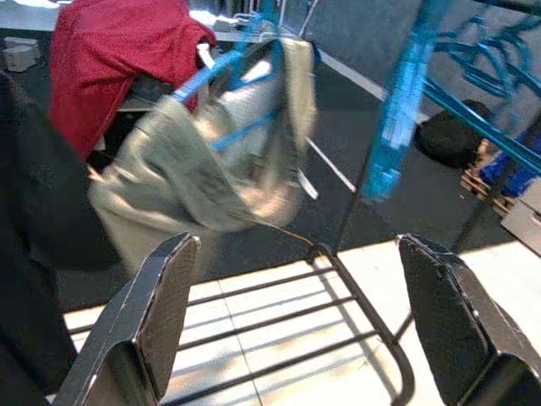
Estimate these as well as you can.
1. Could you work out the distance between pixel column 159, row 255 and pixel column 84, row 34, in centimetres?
Roughly 135.5 centimetres in a straight line.
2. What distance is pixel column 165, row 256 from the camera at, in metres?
Around 0.088 metres.
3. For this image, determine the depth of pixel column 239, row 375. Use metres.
It's roughly 0.853 metres from the lens.
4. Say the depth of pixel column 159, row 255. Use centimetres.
That's 8.9 centimetres.
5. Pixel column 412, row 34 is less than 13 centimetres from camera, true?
no
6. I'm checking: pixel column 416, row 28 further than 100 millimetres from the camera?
yes
